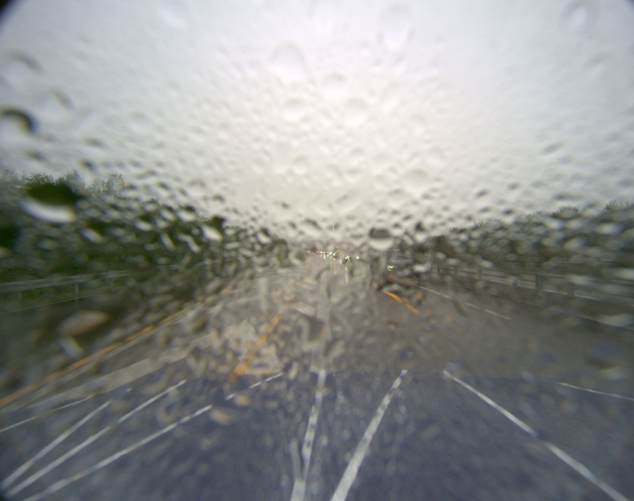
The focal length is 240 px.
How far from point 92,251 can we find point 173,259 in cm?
1041

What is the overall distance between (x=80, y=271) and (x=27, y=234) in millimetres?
2831

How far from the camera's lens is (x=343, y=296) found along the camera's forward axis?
8736 mm

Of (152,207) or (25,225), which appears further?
(152,207)

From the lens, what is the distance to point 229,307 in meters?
7.41

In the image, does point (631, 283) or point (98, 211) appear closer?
point (631, 283)

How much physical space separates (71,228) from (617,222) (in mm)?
56001

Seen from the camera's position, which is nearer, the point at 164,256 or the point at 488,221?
the point at 164,256

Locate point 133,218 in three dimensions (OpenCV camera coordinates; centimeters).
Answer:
(-1401, -243, 1865)

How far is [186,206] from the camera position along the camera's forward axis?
35706mm

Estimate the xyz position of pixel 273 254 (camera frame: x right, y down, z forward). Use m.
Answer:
(-14.15, 1.45, 78.75)

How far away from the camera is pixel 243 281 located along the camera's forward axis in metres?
13.9

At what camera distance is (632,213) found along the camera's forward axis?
2801cm

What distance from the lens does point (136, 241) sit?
19.3 m

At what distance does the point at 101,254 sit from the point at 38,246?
121 inches

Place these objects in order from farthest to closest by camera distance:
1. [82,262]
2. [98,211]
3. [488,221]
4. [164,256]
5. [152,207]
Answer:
[488,221]
[152,207]
[164,256]
[98,211]
[82,262]

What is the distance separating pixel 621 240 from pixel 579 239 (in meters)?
4.64

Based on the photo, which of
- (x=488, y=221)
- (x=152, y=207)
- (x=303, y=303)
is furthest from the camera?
(x=488, y=221)

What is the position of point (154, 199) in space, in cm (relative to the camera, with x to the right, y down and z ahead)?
(-1715, -544, 2572)

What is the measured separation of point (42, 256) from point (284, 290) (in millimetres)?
12147

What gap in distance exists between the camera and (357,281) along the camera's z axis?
502 inches

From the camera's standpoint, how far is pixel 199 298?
915cm

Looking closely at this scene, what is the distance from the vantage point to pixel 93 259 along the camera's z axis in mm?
13661
